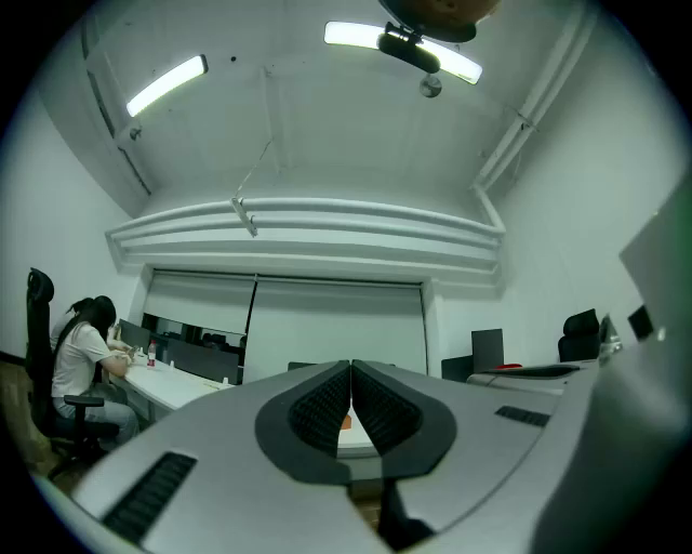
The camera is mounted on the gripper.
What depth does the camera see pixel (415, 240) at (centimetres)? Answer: Somewhere near 158.9 centimetres.
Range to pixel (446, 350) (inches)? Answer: It's 50.8 inches away.
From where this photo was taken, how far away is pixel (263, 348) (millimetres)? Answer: I'd say 1398 millimetres.
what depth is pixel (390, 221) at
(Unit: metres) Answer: 1.505 metres, roughly.
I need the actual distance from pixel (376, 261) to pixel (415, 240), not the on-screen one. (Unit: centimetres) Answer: They're about 46.3 centimetres apart.
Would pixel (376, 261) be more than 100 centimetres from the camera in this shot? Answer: yep
